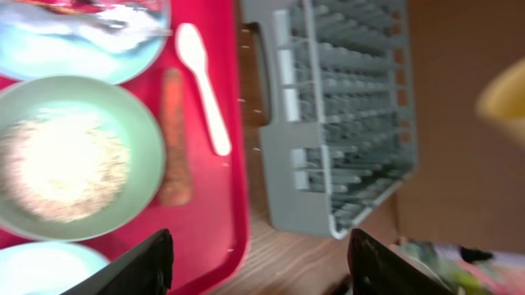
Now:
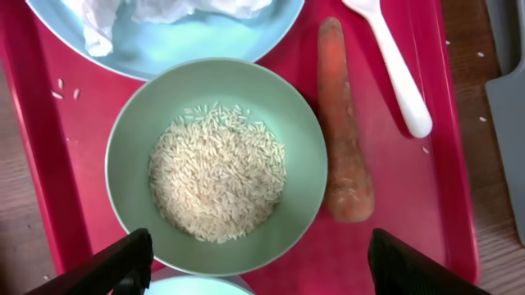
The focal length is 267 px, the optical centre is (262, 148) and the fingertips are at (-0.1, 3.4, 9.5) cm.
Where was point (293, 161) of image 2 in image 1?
[137, 161]
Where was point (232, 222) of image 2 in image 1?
[80, 205]
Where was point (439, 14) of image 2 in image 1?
[236, 82]
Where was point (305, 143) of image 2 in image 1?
[149, 148]
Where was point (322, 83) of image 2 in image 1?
[163, 109]
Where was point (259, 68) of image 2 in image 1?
[118, 91]
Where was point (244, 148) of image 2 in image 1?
[97, 148]
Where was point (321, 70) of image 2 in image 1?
[163, 101]
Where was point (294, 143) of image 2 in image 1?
[139, 148]
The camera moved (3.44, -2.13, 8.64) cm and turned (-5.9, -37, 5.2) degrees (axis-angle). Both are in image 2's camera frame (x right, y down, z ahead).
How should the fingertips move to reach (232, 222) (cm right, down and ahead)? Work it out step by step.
In image 1: (80, 205)
Lens distortion: small
Corrected for the turn = (80, 205) rotated by (5.9, 37, -5.2) degrees = (279, 175)
Disparity in x = 279 - 232 = 47 px
Pixels from centre = 279 - 262 = 17 px
Depth = (focal length * move right - pixels from centre * move ahead) / disparity = (267 * 3.44 - 17 * 8.64) / 47 = (918.48 - 146.88) / 47 = 771.6 / 47 = 16.4 cm
Right of the camera = (x - centre x) * depth / focal length = (232 - 262) * 16.4 / 267 = -1.8 cm
Down from the camera = (y - centre y) * depth / focal length = (222 - 148) * 16.4 / 267 = 4.5 cm
Offset = (right, down, depth) - fingertips = (-1.8, 4.5, 16.4) - (-0.1, 3.4, 9.5) = (-1.7, 1.1, 6.9) cm
Would the fingertips close on that exact spot? no
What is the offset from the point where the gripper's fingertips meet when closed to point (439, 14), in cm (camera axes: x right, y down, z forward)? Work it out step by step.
In image 1: (236, 82)
Lens distortion: small, but the parallax is too slight for a reliable depth
Estimated depth ≈ 20.4 cm
Right of the camera ≈ 13.7 cm
Down from the camera ≈ -10.4 cm
Offset = (right, down, depth) - fingertips = (13.7, -10.4, 20.4) - (-0.1, 3.4, 9.5) = (13.8, -13.8, 10.9) cm
Would the fingertips close on that exact spot? no
